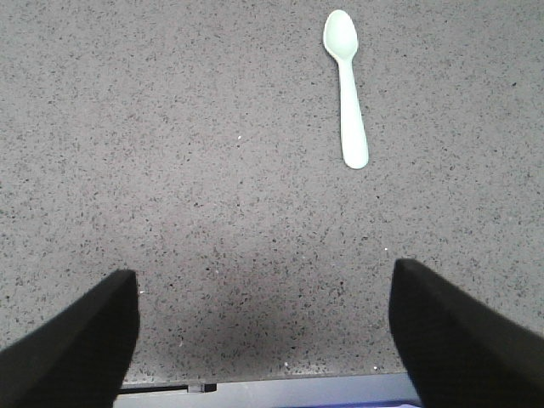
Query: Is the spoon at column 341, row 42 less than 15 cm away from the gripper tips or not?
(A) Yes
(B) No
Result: (B) No
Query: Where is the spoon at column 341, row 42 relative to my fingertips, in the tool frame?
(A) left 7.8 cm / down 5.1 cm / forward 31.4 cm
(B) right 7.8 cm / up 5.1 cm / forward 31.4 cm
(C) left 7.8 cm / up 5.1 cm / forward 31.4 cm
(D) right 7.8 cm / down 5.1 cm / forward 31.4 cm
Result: (B) right 7.8 cm / up 5.1 cm / forward 31.4 cm
